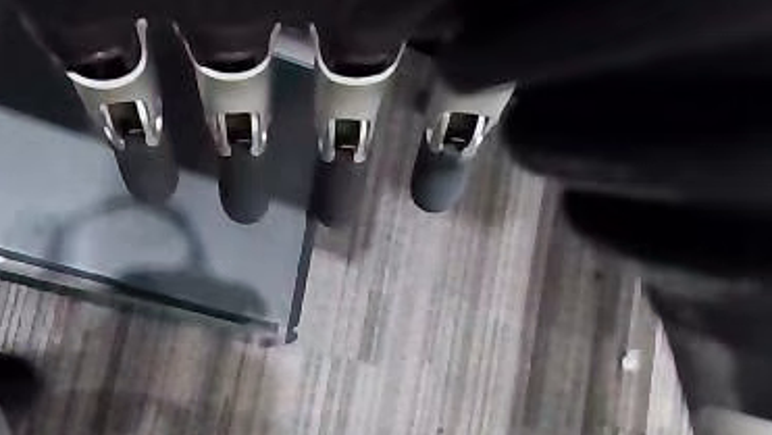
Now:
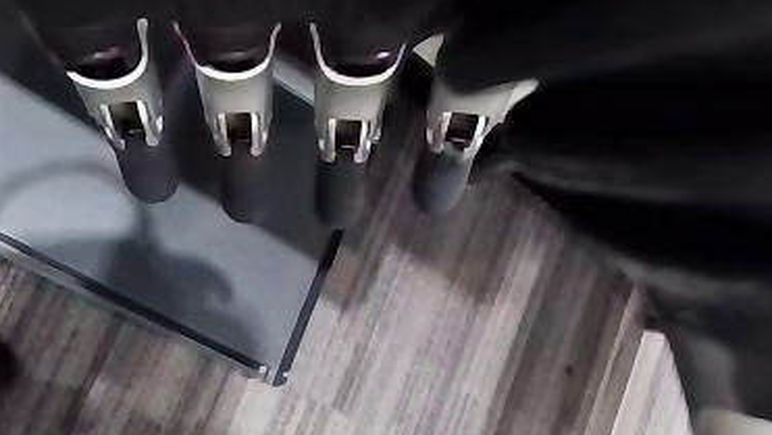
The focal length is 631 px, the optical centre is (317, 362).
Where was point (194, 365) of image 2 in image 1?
[210, 344]
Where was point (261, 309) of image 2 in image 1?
[261, 270]
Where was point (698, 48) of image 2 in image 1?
on the gripper
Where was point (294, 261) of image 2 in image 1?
[285, 215]
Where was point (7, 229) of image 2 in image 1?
out of view
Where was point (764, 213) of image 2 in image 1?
on the gripper
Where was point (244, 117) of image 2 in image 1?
on the gripper
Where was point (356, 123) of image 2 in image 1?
on the gripper
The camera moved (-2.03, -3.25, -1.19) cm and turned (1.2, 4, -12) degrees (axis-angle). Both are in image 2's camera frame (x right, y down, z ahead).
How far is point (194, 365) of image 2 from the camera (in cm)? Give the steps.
Same point in image 1: (210, 344)
Lens distortion: small
Corrected for the turn = (210, 344) rotated by (-1.2, -4, 12) degrees = (169, 330)
Shift in y = 330 − 365 = -35 px
Pixels from centre = 330 − 362 = -32 px
Depth = (focal length × move down − pixels from centre × move ahead) ÷ shift = (631 × (-3.25) − (-32) × (-1.19)) ÷ (-35) = (-2050.75 − 38.08) ÷ (-35) = -2088.83 ÷ (-35) = 59.7 cm
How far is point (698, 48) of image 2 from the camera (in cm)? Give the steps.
Same point in image 1: it moves with the camera, so can't triangulate
Depth by eye ≈ 5.4 cm
